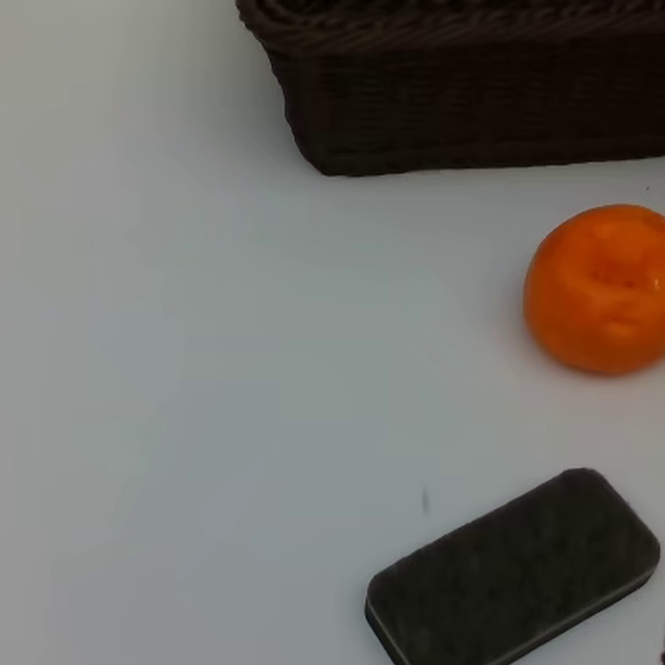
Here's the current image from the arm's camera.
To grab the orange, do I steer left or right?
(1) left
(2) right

(2) right

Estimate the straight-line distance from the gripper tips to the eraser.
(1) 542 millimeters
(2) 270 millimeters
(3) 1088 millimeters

(2) 270 millimeters

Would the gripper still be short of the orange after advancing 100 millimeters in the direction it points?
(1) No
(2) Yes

(2) Yes

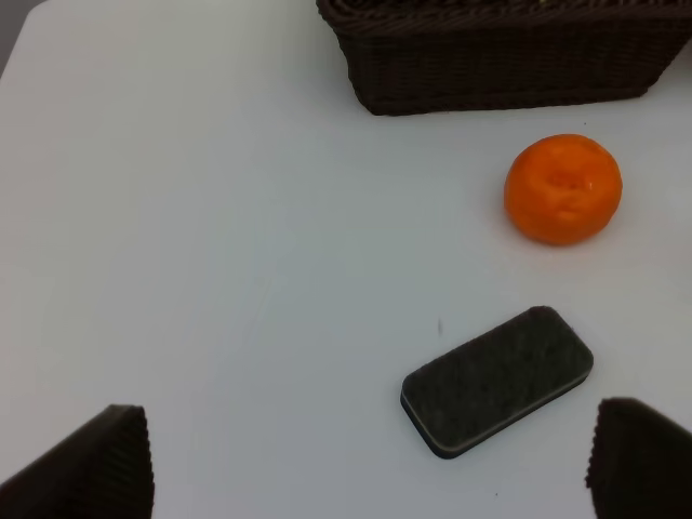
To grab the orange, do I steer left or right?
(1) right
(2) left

(1) right

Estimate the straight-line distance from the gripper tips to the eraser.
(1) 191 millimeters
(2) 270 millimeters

(2) 270 millimeters

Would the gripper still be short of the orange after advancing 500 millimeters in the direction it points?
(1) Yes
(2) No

(2) No

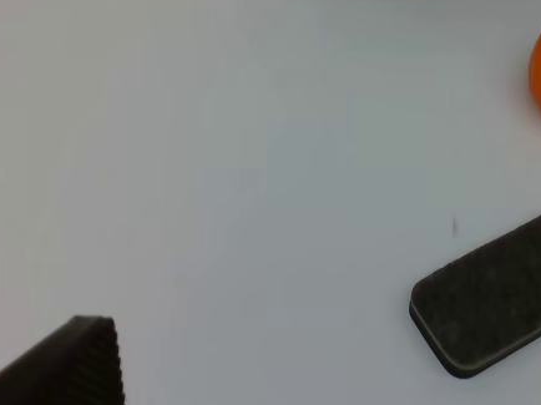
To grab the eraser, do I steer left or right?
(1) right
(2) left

(1) right

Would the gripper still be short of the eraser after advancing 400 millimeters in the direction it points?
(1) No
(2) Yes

(1) No

